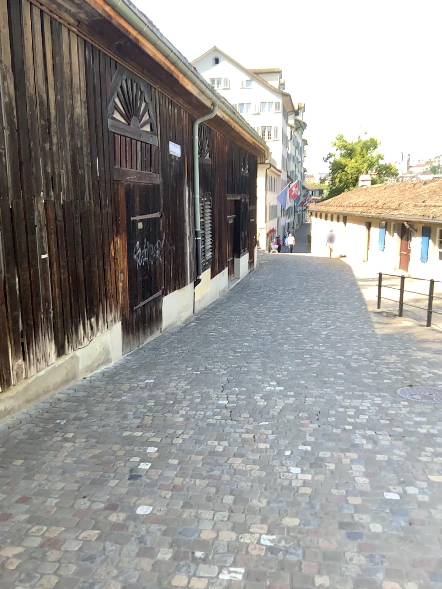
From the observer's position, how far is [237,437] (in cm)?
414

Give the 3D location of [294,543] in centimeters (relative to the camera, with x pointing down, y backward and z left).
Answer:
(132, -259, -38)

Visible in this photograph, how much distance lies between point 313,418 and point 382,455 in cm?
91

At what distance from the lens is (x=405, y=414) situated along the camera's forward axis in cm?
472

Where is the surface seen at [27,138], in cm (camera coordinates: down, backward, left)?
(-149, -471, 187)

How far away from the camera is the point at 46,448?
3.86 metres

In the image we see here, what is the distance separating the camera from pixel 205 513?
2.91 meters

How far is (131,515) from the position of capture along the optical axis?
287 centimetres

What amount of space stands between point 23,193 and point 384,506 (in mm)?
4004

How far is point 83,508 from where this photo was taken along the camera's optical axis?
2.94 meters

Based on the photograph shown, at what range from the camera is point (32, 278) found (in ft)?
15.8

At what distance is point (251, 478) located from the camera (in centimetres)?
338

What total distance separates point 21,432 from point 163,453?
4.36ft

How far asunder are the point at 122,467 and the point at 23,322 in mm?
1932

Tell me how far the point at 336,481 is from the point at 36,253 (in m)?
3.47

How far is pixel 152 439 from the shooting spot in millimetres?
4066

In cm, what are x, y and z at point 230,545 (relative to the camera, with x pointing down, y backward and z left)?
(133, -258, -4)
